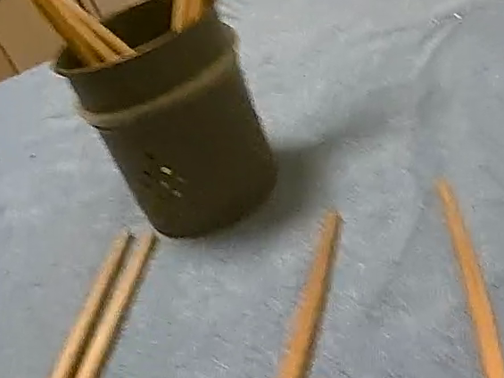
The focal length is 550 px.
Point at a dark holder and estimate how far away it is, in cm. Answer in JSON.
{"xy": [176, 119], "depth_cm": 22.2}
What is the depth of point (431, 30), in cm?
33.2
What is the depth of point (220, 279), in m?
0.24
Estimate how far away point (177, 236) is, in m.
0.27
